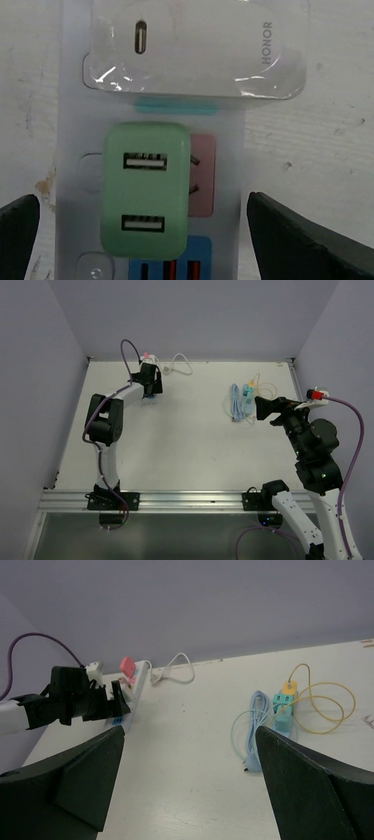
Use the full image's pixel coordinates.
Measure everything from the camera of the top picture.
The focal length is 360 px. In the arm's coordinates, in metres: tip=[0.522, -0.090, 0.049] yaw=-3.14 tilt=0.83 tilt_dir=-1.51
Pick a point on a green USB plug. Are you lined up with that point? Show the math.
Green USB plug: pixel (145, 189)
Spot straight below the gripper: (144, 199)
Error right in the image ~ 0.005 m
Error up in the image ~ 0.010 m
Image right, in the arm's axes = (cos(yaw), sin(yaw)) = (cos(-3.14), sin(-3.14)) = (-1.000, -0.002)
Image up, in the arm's axes = (-sin(yaw), cos(yaw)) = (0.002, -1.000)
Move = error right * image right + error up * image up = 0.005 * (-1.000, -0.002) + 0.010 * (0.002, -1.000) = (-0.005, -0.010) m
Target = tip + move = (0.522, -0.090) + (-0.005, -0.010) = (0.517, -0.100) m
Length of the move = sqrt((-0.005)**2 + (-0.010)**2) = 0.011 m
Lined up (within 0.02 m)? 0.011 < 0.02, so yes
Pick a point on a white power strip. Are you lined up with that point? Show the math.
White power strip: pixel (76, 55)
Spot straight below the gripper: (144, 199)
Error right in the image ~ -0.030 m
Error up in the image ~ 0.060 m
Image right, in the arm's axes = (cos(yaw), sin(yaw)) = (cos(-3.14), sin(-3.14)) = (-1.000, -0.002)
Image up, in the arm's axes = (-sin(yaw), cos(yaw)) = (0.002, -1.000)
Move = error right * image right + error up * image up = -0.030 * (-1.000, -0.002) + 0.060 * (0.002, -1.000) = (0.030, -0.060) m
Target = tip + move = (0.522, -0.090) + (0.030, -0.060) = (0.552, -0.150) m
Length of the move = sqrt(0.030**2 + (-0.060)**2) = 0.067 m
Lined up (within 0.02 m)? 0.067 >= 0.02, so no
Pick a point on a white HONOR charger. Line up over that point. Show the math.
White HONOR charger: pixel (195, 40)
Spot straight below the gripper: (144, 199)
Error right in the image ~ 0.019 m
Error up in the image ~ 0.051 m
Image right, in the arm's axes = (cos(yaw), sin(yaw)) = (cos(-3.14), sin(-3.14)) = (-1.000, -0.002)
Image up, in the arm's axes = (-sin(yaw), cos(yaw)) = (0.002, -1.000)
Move = error right * image right + error up * image up = 0.019 * (-1.000, -0.002) + 0.051 * (0.002, -1.000) = (-0.019, -0.051) m
Target = tip + move = (0.522, -0.090) + (-0.019, -0.051) = (0.503, -0.141) m
Length of the move = sqrt((-0.019)**2 + (-0.051)**2) = 0.054 m
Lined up already (within 0.02 m)? 0.054 >= 0.02, so no
